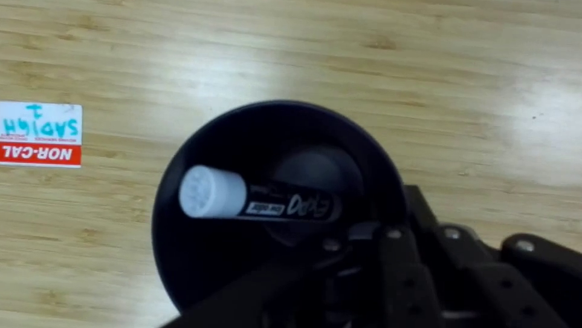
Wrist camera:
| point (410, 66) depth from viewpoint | 26 cm |
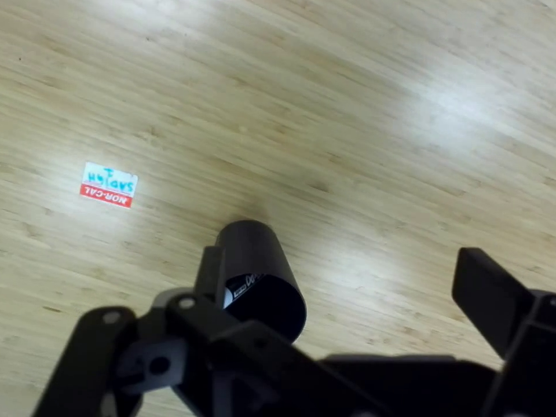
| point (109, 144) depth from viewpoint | 40 cm |
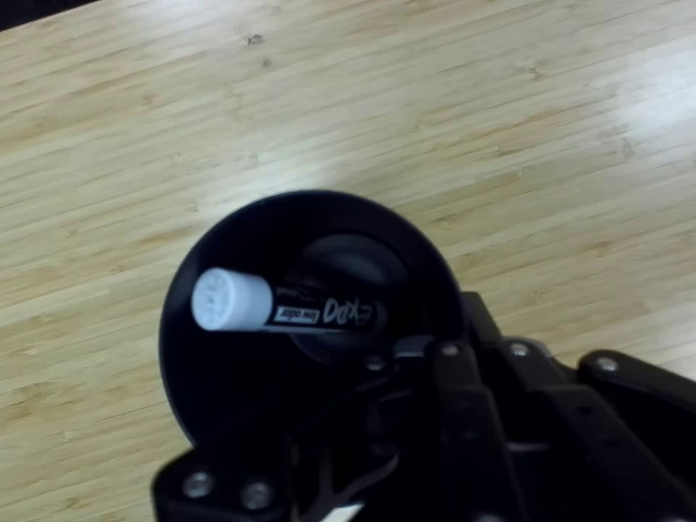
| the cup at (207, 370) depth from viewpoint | 19 cm |
